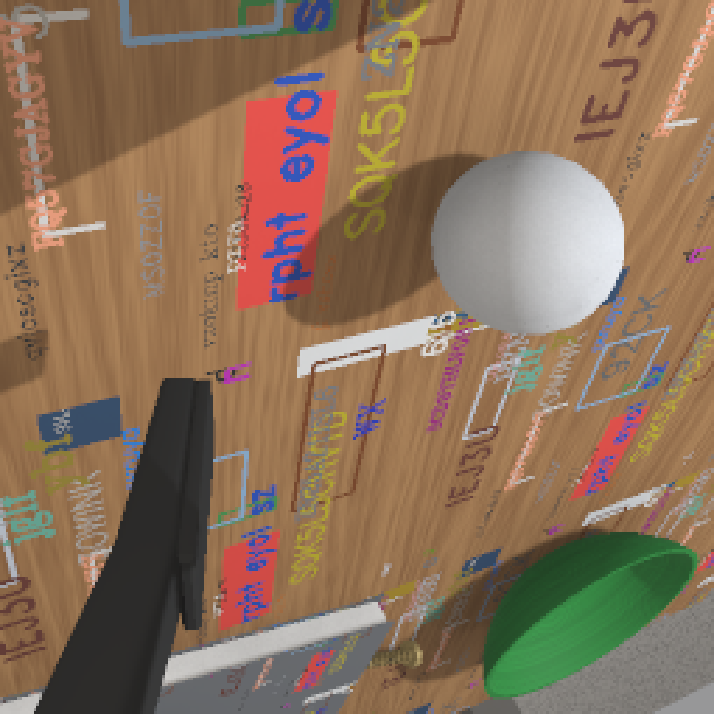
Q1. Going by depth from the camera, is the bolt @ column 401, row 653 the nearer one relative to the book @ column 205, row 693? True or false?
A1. False

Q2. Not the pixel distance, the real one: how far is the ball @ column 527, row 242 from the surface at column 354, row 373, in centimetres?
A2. 8.0 centimetres

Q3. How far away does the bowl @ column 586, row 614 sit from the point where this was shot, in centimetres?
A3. 45.8 centimetres

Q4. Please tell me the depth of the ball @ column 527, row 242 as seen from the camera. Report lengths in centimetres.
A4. 16.3 centimetres

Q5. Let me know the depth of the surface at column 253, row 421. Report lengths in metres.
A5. 0.222 metres

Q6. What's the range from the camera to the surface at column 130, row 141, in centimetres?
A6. 14.0 centimetres

